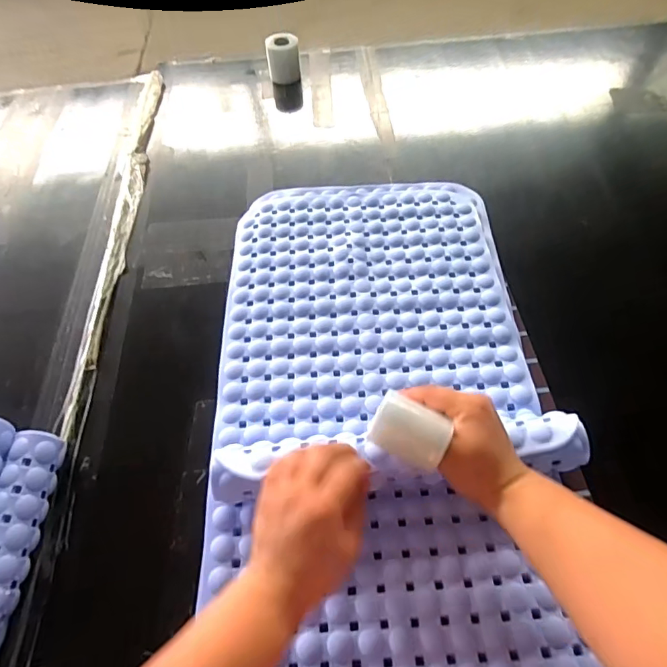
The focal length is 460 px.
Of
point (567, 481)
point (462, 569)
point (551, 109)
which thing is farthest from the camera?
point (551, 109)

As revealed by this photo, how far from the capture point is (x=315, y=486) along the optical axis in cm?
36.7

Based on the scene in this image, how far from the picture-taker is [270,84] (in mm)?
959

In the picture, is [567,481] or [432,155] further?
[432,155]

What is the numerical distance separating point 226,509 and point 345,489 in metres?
0.168

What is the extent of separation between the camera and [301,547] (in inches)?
13.63

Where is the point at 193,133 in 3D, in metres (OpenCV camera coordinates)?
(-0.263, -0.375, 0.861)

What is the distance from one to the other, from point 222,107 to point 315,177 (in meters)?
0.280

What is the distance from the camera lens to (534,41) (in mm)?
1012

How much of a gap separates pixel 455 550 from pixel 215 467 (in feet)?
0.800

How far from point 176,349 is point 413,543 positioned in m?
0.372

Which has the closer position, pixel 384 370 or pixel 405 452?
pixel 405 452

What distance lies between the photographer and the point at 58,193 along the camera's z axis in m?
0.787

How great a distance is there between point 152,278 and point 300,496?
0.442 metres

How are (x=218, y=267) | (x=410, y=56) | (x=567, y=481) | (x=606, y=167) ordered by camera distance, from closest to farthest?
(x=567, y=481)
(x=218, y=267)
(x=606, y=167)
(x=410, y=56)

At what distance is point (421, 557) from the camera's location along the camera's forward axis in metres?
0.441

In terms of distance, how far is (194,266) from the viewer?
26.88 inches

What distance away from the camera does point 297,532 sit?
13.75 inches

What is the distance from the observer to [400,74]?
942mm

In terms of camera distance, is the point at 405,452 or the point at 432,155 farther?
the point at 432,155

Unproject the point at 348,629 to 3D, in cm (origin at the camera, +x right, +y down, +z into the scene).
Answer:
(1.4, 26.5, 41.2)

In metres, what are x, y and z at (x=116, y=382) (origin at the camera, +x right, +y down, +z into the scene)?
(-0.275, 0.062, 0.583)

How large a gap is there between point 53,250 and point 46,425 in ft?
0.989
